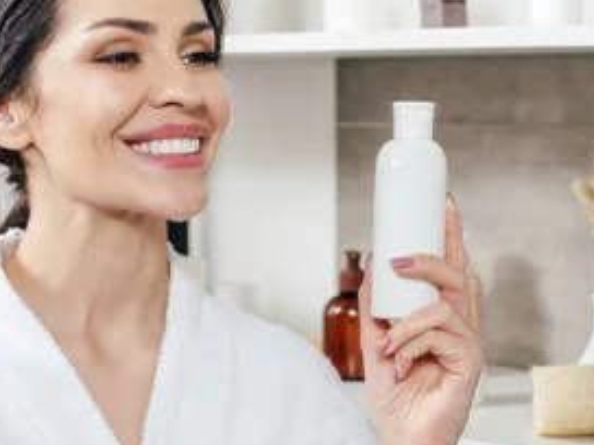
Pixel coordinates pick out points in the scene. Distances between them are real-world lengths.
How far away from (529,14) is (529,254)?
27cm

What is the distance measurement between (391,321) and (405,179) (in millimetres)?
112

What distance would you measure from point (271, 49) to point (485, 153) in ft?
0.91

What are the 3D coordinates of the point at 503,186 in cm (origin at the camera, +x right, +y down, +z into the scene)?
(24, -4, 194)

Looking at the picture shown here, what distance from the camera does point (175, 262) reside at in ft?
4.42

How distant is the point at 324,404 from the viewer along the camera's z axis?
4.34 ft

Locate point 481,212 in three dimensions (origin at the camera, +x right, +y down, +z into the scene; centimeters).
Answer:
(22, -1, 197)

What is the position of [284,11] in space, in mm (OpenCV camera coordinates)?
(-16, -276, 2201)

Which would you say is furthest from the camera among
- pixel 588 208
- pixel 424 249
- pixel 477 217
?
pixel 477 217

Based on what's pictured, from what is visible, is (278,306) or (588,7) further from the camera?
(278,306)

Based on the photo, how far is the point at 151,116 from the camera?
3.90ft

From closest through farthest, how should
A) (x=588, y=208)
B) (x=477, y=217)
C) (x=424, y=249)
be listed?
(x=424, y=249), (x=588, y=208), (x=477, y=217)

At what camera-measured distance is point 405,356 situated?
1162mm

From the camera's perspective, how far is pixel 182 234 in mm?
2304

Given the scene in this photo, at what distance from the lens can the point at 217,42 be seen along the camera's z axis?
51.0 inches

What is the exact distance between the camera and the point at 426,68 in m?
2.03

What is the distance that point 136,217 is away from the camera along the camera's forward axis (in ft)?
4.14

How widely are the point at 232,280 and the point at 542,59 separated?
0.61m

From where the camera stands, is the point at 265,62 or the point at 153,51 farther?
the point at 265,62

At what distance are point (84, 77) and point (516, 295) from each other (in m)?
0.86

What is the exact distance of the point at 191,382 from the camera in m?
1.28

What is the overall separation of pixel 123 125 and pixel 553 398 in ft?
1.97
